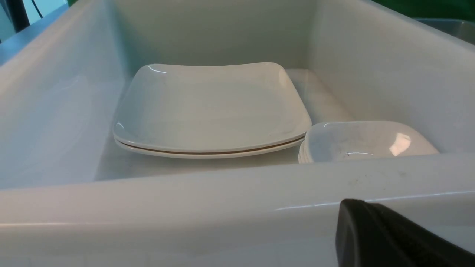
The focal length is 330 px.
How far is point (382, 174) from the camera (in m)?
0.157
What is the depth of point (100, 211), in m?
0.137
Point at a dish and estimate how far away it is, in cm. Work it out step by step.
Location: (215, 108)
Edges: (119, 109), (304, 107)
Size in pixels = sqrt((304 - 119)**2 + (109 - 107)**2) = 185 px
Physical size ~ 24.2 cm
Distance from the camera = focal length * physical size / size in pixels = 330 * 24.2 / 185 = 43.2 cm
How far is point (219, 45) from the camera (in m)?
0.578
